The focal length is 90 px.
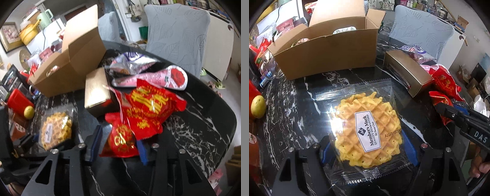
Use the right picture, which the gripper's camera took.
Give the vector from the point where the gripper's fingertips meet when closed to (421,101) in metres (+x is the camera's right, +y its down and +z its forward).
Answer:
(0.096, -0.037, 0.020)

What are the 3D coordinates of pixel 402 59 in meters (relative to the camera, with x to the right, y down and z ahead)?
(0.063, -0.078, 0.151)

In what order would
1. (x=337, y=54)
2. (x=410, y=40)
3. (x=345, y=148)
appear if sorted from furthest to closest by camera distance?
(x=410, y=40) → (x=337, y=54) → (x=345, y=148)

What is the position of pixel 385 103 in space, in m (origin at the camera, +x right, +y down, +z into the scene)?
(0.020, 0.002, 0.114)

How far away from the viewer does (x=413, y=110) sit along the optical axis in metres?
0.140

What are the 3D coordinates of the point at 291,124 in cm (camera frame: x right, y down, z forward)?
(-13.8, 3.9, 11.8)

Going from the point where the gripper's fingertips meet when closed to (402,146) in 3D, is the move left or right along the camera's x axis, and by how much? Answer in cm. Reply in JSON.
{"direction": "right", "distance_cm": 3.7}

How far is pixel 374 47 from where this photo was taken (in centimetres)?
15.1

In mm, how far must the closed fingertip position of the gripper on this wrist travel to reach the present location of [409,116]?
65

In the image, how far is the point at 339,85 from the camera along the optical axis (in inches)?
6.37

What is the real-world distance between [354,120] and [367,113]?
0.016 m

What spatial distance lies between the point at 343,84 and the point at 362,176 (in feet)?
0.493

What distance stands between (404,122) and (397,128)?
37mm

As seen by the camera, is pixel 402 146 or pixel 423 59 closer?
pixel 402 146

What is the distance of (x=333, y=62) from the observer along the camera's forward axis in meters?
0.163

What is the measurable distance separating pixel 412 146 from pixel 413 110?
3.11 inches

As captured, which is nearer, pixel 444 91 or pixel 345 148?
pixel 345 148

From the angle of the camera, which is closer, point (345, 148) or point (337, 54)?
point (345, 148)

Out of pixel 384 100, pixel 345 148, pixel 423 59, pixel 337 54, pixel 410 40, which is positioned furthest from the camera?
pixel 410 40

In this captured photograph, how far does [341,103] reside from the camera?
0.349ft

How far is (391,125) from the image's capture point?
0.327 feet

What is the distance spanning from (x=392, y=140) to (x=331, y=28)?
40.2 cm

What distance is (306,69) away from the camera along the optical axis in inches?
6.23

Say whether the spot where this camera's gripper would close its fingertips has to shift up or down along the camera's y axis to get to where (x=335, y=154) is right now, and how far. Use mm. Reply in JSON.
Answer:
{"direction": "down", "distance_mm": 19}

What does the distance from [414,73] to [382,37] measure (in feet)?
0.922

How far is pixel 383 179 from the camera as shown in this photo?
8.7cm

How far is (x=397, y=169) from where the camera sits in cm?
9.3
